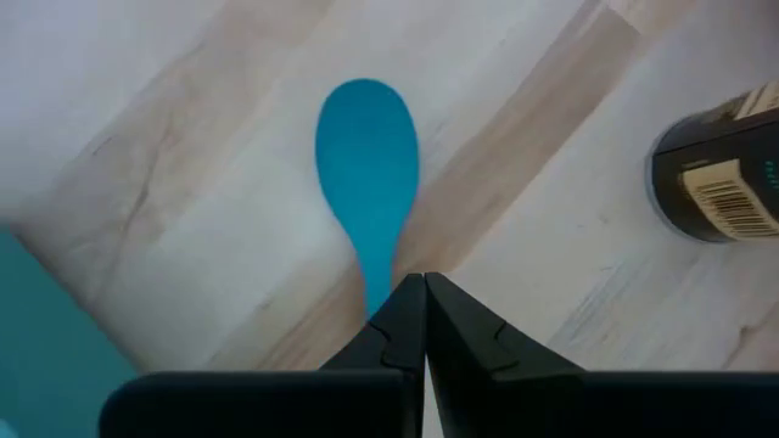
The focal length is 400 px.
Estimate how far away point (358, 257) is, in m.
0.143
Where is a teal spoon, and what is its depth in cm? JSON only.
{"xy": [366, 135], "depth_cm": 13.6}
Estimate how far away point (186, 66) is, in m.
0.146
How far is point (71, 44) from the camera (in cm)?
14.5
